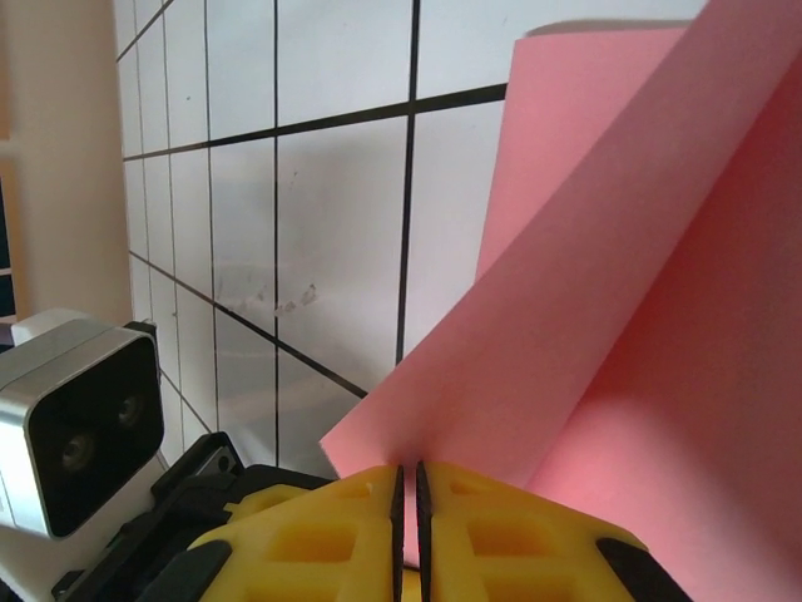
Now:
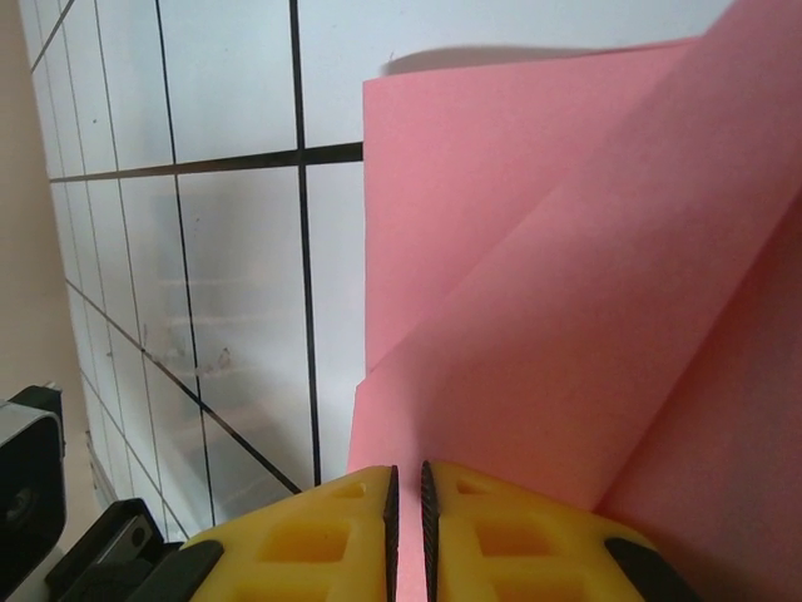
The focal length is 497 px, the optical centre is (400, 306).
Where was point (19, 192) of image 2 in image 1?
[95, 168]
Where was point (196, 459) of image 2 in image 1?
[263, 399]
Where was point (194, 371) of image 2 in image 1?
[273, 313]
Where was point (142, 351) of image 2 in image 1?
[213, 305]
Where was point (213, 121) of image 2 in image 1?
[323, 85]
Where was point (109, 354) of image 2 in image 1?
[174, 314]
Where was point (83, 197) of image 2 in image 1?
[163, 170]
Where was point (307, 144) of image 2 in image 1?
[418, 96]
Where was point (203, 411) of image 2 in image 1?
[279, 349]
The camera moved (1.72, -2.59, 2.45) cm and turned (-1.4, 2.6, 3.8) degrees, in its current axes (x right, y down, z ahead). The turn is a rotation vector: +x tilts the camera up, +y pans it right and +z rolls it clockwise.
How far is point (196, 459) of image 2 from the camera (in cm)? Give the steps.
Same point in image 1: (263, 399)
Lens distortion: small
Corrected for the turn = (263, 399) rotated by (1.4, -2.6, -3.8) degrees = (245, 397)
Parallax in y = 397 − 459 = -62 px
Pixels from centre = 397 − 306 = 91 px
Depth = (focal length × move down − pixels from centre × move ahead) ÷ parallax = (497 × (-2.59) − 91 × 2.45) ÷ (-62) = (-1287.23 − 222.95) ÷ (-62) = -1510.18 ÷ (-62) = 24.4 cm
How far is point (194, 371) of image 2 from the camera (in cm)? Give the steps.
Same point in image 1: (273, 313)
Lens distortion: small
Corrected for the turn = (273, 313) rotated by (1.4, -2.6, -3.8) degrees = (249, 310)
Parallax in y = 310 − 371 = -61 px
Pixels from centre = 310 − 306 = 4 px
Depth = (focal length × move down − pixels from centre × move ahead) ÷ parallax = (497 × (-2.59) − 4 × 2.45) ÷ (-61) = (-1287.23 − 9.8) ÷ (-61) = -1297.03 ÷ (-61) = 21.3 cm
